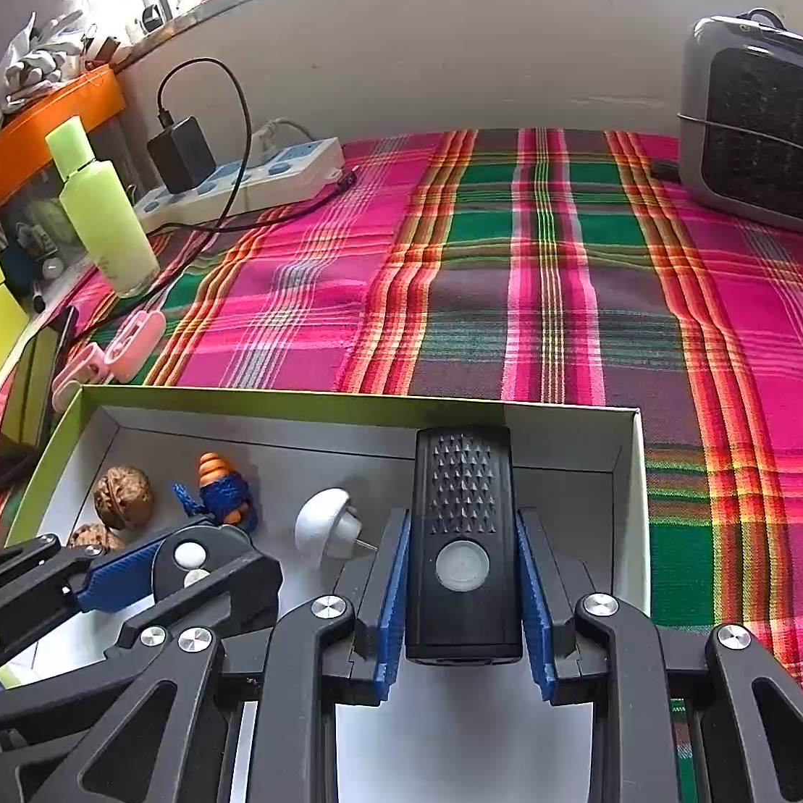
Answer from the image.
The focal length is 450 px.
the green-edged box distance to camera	0.11 m.
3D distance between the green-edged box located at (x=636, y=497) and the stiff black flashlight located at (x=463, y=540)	0.05 m.
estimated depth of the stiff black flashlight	0.11 m.
